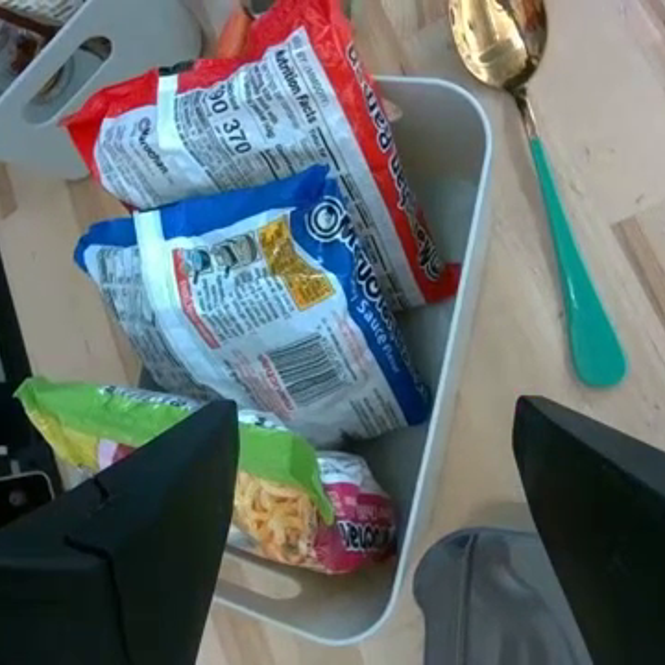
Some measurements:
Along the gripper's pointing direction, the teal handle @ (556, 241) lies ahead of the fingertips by 16 centimeters.
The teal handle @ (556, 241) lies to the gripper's right.
